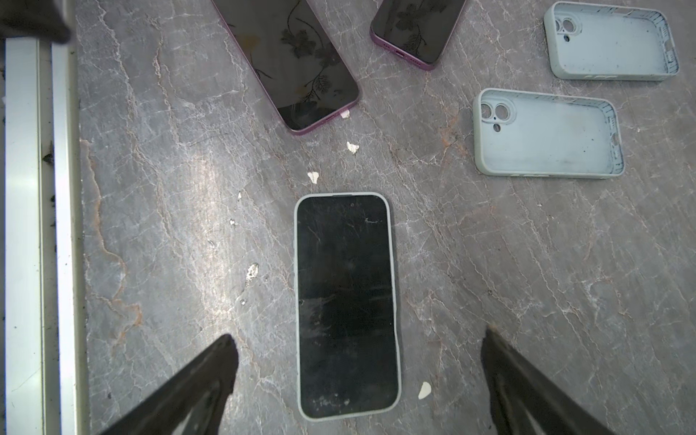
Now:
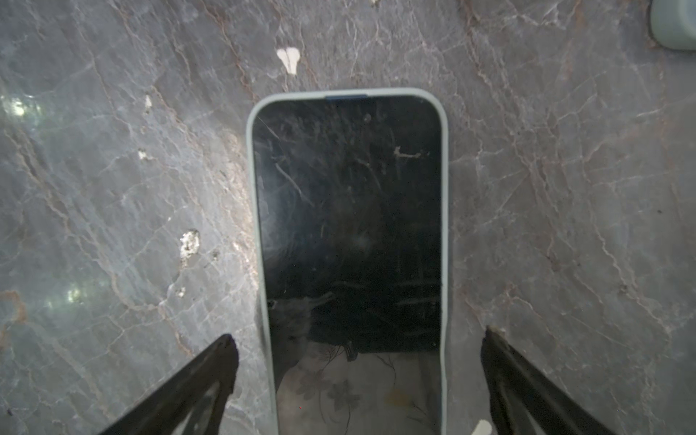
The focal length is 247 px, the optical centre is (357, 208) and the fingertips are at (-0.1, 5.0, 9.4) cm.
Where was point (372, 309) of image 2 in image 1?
[356, 303]
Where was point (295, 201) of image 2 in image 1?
[317, 244]
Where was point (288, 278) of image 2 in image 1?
[311, 286]
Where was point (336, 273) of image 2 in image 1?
[337, 283]
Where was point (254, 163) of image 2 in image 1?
[297, 227]
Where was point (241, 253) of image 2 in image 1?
[282, 276]
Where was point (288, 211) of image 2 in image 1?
[313, 250]
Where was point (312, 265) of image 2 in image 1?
[324, 278]
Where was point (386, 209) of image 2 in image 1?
[362, 248]
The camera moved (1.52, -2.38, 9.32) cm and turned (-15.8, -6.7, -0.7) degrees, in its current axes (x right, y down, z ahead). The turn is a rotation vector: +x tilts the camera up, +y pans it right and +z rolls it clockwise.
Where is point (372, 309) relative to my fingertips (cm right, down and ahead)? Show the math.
Same point in image 1: (356, 303)
Lens distortion: small
Corrected for the turn = (356, 303) rotated by (15.8, 6.7, 0.7) degrees = (384, 231)
Parallax in y = 231 − 309 = -78 px
Pixels from centre = 231 − 208 = 23 px
Depth = (focal length × move down − pixels from centre × move ahead) / parallax = (247 × (-2.38) − 23 × 9.32) / (-78) = (-587.86 − 214.36) / (-78) = -802.22 / (-78) = 10.3 cm
Right of the camera ≈ 0.6 cm
Down from the camera ≈ 4.0 cm
Offset = (right, down, depth) − fingertips = (0.6, 4.0, 10.3) − (-0.1, 5.0, 9.4) = (0.7, -1.0, 0.9) cm
Between the fingers? maybe
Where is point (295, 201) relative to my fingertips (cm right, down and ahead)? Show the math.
Same point in image 1: (317, 244)
Lens distortion: small
Corrected for the turn = (317, 244) rotated by (15.8, 6.7, 0.7) degrees = (346, 175)
Parallax in x = 346 − 295 = 51 px
Pixels from centre = 346 − 357 = -11 px
Depth = (focal length × move right − pixels from centre × move ahead) / parallax = (247 × 1.52 − (-11) × 9.32) / 51 = (375.44 − (-102.52)) / 51 = 477.96 / 51 = 9.4 cm
Right of the camera = (x − centre x) × depth / focal length = (295 − 357) × 9.4 / 247 = -2.4 cm
Down from the camera = (y − centre y) × depth / focal length = (201 − 208) × 9.4 / 247 = -0.3 cm
Offset = (right, down, depth) − fingertips = (-2.4, -0.3, 9.4) − (-0.1, 5.0, 9.4) = (-2.3, -5.3, 0.0) cm
Between the fingers? no
